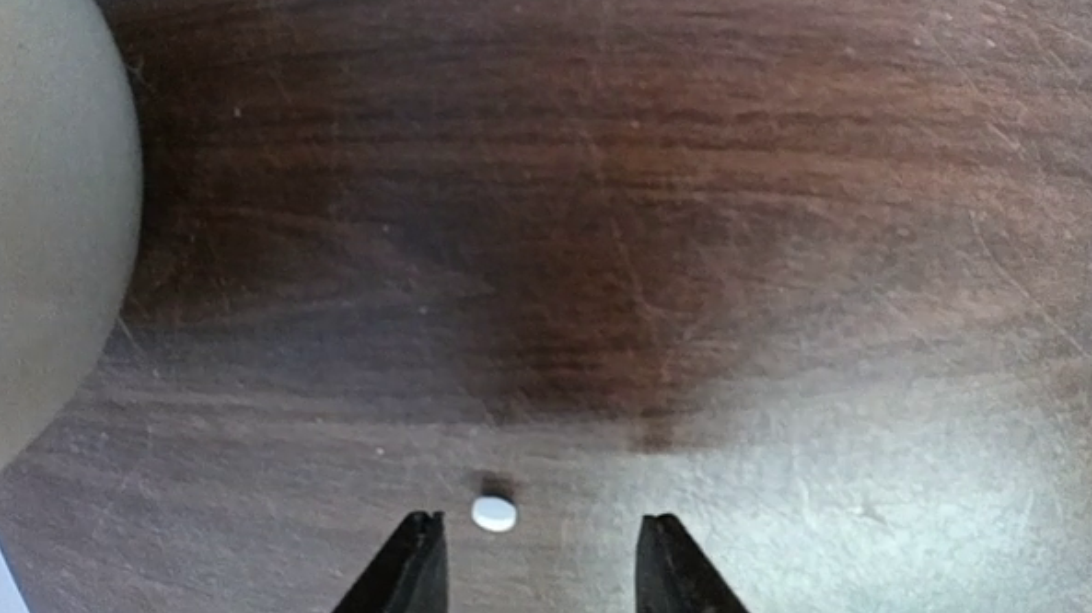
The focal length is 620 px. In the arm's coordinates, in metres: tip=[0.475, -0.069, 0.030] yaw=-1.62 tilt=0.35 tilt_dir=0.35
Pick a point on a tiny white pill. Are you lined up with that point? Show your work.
Tiny white pill: pixel (492, 512)
Spot straight below the gripper: (557, 486)
Error right in the image ~ -0.013 m
Error up in the image ~ -0.006 m
Image right, in the arm's axes = (cos(yaw), sin(yaw)) = (cos(-1.62), sin(-1.62)) = (-0.049, -0.999)
Image up, in the arm's axes = (-sin(yaw), cos(yaw)) = (0.999, -0.049)
Move = error right * image right + error up * image up = -0.013 * (-0.049, -0.999) + (-0.006) * (0.999, -0.049) = (-0.005, 0.013) m
Goal = tip + move = (0.475, -0.069) + (-0.005, 0.013) = (0.470, -0.056) m
Length of the move = sqrt((-0.005)**2 + 0.013**2) = 0.014 m
Lined up (within 0.02 m)? 0.014 < 0.02, so yes
